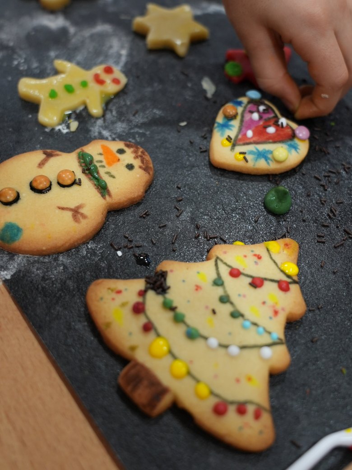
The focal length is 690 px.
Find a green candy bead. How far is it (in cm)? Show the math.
Pixel: (278, 200)
Edges: (278, 186), (278, 214)
Span in pixels = 214 - 186 = 28 px
Real span ≈ 1.3 cm
Distance from the camera = focal length · real span / span in pixels = 690 · 1.3 / 28 = 32.0 cm
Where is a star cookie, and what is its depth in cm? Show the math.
Pixel: (169, 28)
Edges: (133, 22), (208, 35)
Span in pixels = √((208 - 133)² + (35 - 22)²) = 76 px
Real span ≈ 4.3 cm
Distance from the camera = focal length · real span / span in pixels = 690 · 4.3 / 76 = 39.0 cm
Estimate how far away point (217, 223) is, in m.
0.32
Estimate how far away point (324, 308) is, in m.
0.30
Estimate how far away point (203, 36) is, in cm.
39.1
